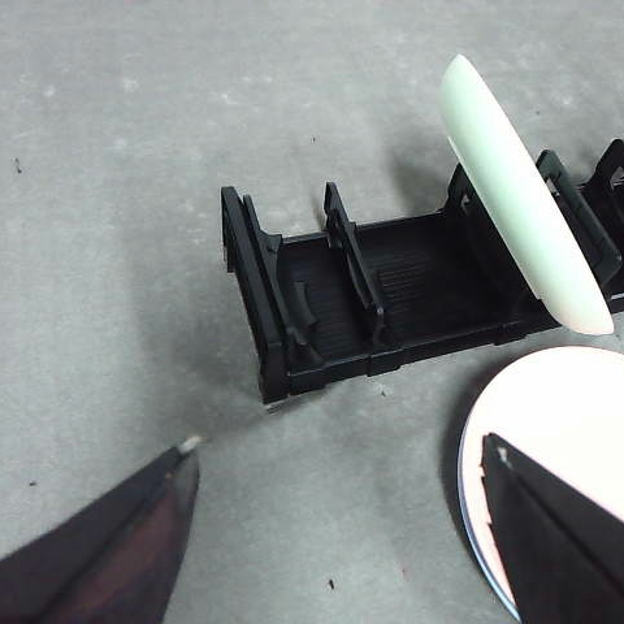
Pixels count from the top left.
the pink plate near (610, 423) offset from the fingertips along pointing direction:
25.4 cm
the pink plate left or right of hand:
right
